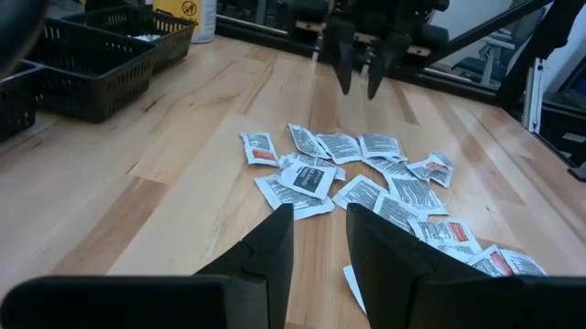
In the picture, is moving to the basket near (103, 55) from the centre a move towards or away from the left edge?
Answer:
towards
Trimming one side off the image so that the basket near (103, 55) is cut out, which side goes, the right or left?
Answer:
left
